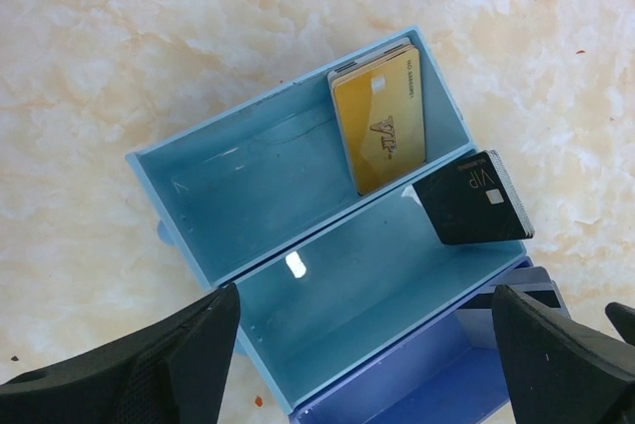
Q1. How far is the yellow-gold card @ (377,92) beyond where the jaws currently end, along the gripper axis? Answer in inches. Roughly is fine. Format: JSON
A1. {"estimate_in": 6}

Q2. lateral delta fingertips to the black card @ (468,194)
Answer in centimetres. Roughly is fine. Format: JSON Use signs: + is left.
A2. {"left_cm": -6}

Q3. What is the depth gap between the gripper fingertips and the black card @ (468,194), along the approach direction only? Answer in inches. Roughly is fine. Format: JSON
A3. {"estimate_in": 4}

